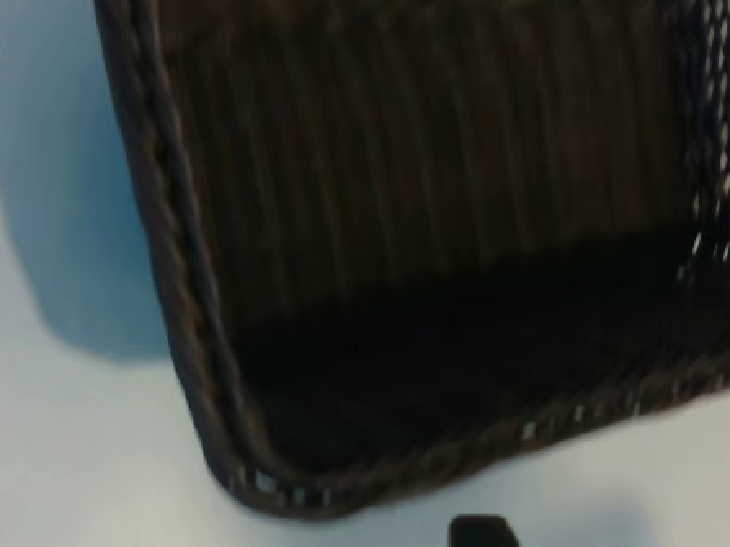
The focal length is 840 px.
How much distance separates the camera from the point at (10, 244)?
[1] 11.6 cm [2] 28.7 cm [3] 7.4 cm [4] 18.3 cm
[2] 28.7 cm

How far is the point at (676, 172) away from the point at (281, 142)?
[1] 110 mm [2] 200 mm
[2] 200 mm

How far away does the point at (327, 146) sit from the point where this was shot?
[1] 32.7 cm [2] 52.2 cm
[1] 32.7 cm

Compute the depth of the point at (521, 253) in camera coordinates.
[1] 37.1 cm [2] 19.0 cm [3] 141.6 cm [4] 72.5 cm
[1] 37.1 cm

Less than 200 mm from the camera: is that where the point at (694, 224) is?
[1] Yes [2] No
[2] No

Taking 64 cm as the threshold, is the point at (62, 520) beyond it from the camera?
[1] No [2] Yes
[1] No

